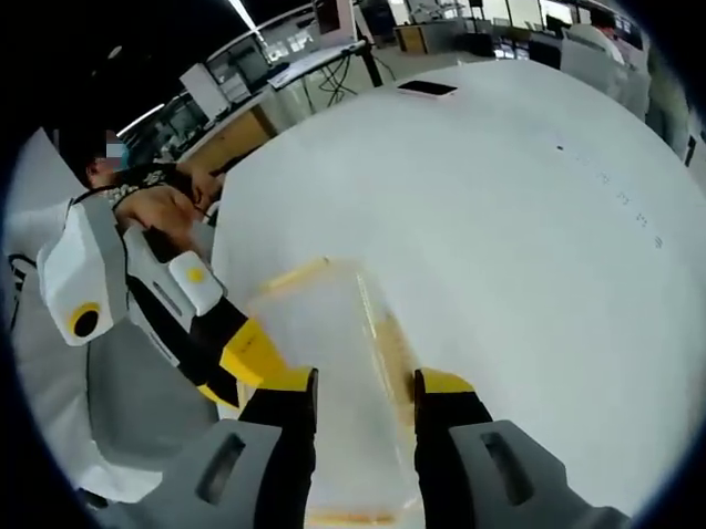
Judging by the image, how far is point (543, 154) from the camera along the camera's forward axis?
0.731ft

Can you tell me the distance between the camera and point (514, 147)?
0.808ft

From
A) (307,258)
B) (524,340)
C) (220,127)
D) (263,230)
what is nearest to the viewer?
(524,340)

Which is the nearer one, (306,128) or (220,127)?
(306,128)

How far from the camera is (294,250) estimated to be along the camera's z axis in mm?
289

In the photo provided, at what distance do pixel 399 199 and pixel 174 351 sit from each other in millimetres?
271

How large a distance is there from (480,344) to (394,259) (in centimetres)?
11.6

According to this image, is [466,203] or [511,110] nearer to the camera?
[466,203]

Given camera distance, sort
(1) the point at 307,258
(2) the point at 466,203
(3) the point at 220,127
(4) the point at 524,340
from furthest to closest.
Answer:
1. (3) the point at 220,127
2. (1) the point at 307,258
3. (2) the point at 466,203
4. (4) the point at 524,340

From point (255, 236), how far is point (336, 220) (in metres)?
0.14

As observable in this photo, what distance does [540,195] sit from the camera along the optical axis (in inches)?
7.85

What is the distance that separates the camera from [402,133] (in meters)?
0.34

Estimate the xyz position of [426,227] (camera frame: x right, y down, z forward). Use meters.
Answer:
(0.076, -0.039, 0.235)

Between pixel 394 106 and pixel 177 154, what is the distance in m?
2.36

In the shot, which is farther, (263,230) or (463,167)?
(263,230)

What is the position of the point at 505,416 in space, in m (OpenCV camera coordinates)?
(0.116, 0.117, 0.123)

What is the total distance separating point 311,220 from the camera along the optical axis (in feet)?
0.99

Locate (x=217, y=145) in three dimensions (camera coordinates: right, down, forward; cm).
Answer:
(-110.0, -96.4, 149.1)

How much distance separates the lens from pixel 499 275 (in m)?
0.18

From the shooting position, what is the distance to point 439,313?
0.614ft

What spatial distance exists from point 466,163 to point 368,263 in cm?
18.7

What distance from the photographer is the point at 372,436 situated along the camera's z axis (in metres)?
0.15

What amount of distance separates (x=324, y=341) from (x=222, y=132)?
1958 mm
